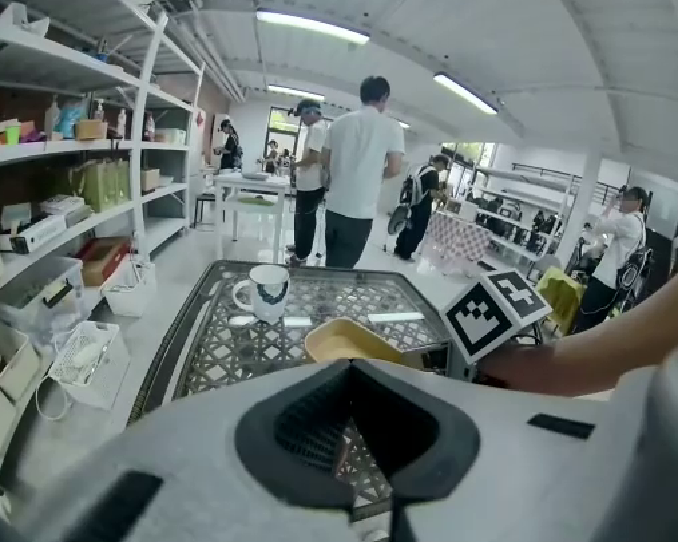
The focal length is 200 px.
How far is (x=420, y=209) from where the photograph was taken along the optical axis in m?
2.42

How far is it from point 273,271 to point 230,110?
6.28 meters

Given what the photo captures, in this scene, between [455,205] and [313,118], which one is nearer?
[313,118]

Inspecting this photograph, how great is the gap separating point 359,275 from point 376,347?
327mm

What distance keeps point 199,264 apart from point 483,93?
4527 millimetres

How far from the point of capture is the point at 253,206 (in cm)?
158.3

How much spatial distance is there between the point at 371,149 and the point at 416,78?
3193 mm

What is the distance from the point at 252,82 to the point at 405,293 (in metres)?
5.94

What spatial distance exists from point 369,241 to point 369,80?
244.8 centimetres

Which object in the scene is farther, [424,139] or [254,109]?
[424,139]

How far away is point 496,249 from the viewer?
140.33 inches

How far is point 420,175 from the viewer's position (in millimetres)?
2233

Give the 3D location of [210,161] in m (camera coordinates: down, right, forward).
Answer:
(-2.519, -3.018, 3.910)

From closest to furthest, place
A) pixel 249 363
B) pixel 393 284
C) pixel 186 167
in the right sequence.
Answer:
1. pixel 249 363
2. pixel 393 284
3. pixel 186 167

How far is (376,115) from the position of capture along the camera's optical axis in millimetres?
930

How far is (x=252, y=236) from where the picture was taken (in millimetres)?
2485

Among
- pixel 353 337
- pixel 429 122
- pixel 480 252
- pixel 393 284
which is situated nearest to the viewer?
pixel 353 337

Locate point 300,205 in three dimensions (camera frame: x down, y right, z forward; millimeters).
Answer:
(-614, -367, 1826)

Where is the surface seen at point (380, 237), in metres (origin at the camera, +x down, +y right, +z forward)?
(-0.604, 0.748, 3.564)

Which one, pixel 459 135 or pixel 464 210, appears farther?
pixel 459 135

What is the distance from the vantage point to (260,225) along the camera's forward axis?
114.13 inches

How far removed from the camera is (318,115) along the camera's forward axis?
1480 mm

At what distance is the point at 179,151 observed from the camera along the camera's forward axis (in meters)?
1.73
